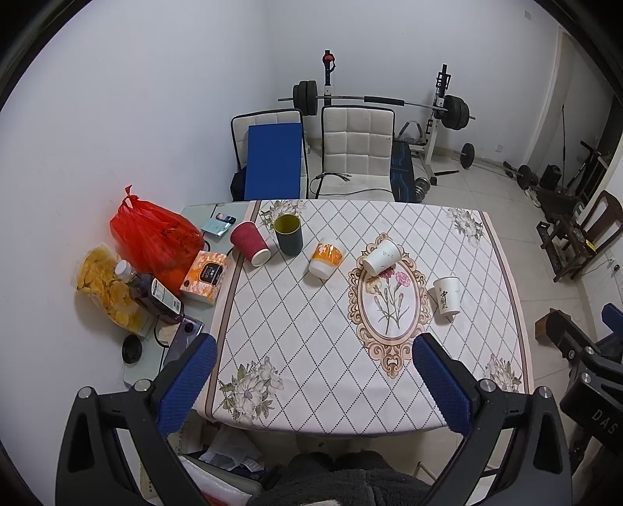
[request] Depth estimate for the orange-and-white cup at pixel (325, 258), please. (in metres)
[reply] 0.572 m
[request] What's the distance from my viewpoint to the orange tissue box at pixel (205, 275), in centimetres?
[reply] 58.3 cm
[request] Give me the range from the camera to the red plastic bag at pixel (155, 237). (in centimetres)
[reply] 52.6 cm
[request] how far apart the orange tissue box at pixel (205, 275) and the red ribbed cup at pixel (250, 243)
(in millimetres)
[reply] 148 mm
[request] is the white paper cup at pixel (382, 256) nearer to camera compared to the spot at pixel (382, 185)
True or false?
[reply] true
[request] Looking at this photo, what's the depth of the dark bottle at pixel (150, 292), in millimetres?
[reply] 445 mm
